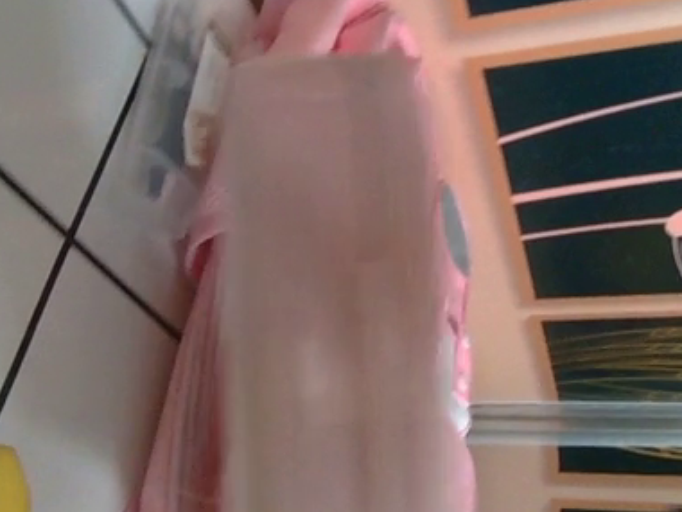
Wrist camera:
Question: Camera distance of pixel x=131, y=441 in mm? Just the number.
Answer: 283

Question: So how far away from us is pixel x=654, y=459 in this picture in mm? Just the number.
Answer: 867

Question: Which one is more distant from the lens: pixel x=196, y=241 or pixel x=302, y=38?
Answer: pixel x=302, y=38

Question: depth from camera for pixel x=192, y=130
[mm] Just the number.
Answer: 310

Question: Please report the distance between the lens and pixel x=117, y=365. [mm] Just the number.
Answer: 277

Question: Estimate, in the real 3D scene, the distance from pixel x=594, y=254 to pixel x=302, y=38. [mm] Just the number.
Answer: 390

Question: Could you estimate how far pixel x=594, y=254 is from the camera in mm? Just the number.
Answer: 629

Question: How far would I have to move to get from pixel x=131, y=441 to pixel x=117, y=365 in a straight line in mm? Just the number.
Answer: 31

